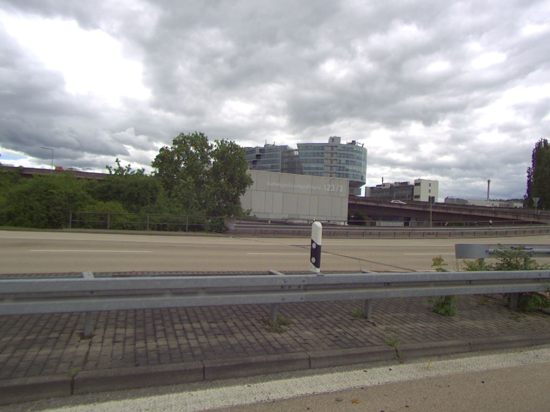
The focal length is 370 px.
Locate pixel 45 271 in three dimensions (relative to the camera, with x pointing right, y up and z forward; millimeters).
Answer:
(-4266, -1173, 6793)

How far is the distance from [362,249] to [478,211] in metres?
76.5

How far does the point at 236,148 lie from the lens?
54510mm

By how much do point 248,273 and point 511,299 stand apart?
4253 mm

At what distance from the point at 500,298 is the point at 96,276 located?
21.9 feet

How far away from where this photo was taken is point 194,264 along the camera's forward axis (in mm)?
8723

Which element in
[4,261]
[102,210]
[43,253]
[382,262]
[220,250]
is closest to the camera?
[4,261]

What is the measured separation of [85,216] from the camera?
2307 centimetres

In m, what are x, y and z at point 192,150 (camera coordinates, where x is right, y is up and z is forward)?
(-12.94, 8.25, 57.96)

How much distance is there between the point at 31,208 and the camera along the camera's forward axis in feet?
77.7

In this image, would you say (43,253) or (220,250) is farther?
(220,250)

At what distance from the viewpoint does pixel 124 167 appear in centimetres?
3185

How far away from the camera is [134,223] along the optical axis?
2328 cm

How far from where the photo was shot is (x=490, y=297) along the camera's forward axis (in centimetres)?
642

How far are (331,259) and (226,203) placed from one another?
46.4 metres

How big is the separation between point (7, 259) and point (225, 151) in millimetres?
47127

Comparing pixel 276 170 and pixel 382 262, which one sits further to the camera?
pixel 276 170

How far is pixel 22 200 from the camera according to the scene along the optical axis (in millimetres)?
23623

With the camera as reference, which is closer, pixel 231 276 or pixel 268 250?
pixel 231 276

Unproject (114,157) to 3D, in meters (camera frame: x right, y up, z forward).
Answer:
(-12.81, 3.74, 29.42)

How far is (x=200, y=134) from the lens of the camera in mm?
57089

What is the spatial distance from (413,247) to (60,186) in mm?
21948

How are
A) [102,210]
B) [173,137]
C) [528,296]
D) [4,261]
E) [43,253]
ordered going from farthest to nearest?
[173,137] > [102,210] > [43,253] > [4,261] > [528,296]
